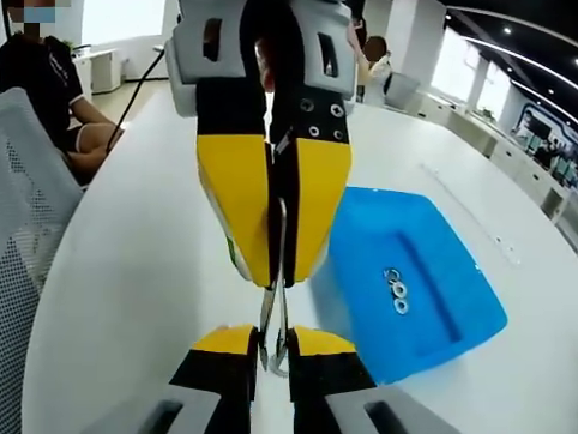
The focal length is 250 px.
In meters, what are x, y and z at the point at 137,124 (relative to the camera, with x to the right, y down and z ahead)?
(-0.276, -0.171, 0.381)

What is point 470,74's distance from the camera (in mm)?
3781

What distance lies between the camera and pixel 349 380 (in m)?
0.064

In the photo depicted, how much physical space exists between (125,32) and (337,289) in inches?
192.43

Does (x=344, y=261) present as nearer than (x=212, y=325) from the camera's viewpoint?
No

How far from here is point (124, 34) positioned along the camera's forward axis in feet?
8.939

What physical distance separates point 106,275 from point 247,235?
164 millimetres

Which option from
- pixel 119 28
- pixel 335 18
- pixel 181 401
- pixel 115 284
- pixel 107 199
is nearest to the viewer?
pixel 181 401

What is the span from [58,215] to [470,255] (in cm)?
42.2

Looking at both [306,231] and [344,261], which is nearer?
[306,231]

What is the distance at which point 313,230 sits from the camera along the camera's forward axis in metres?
0.079

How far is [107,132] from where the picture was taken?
1.942ft

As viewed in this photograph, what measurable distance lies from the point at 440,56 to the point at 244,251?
216.71 inches

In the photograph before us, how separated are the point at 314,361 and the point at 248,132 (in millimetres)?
78

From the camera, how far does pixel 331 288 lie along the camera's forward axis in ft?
0.665

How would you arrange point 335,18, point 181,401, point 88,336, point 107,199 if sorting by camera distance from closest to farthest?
point 181,401 → point 335,18 → point 88,336 → point 107,199

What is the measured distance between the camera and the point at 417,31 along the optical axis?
9.443ft

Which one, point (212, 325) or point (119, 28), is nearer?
point (212, 325)

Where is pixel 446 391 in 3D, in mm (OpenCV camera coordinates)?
(127, 138, 135)

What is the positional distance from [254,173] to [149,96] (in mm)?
3695

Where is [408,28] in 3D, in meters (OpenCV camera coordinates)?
(1.974, -3.009, 2.889)

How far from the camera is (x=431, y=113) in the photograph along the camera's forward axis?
2856mm

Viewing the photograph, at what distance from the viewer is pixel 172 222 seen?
0.221 meters
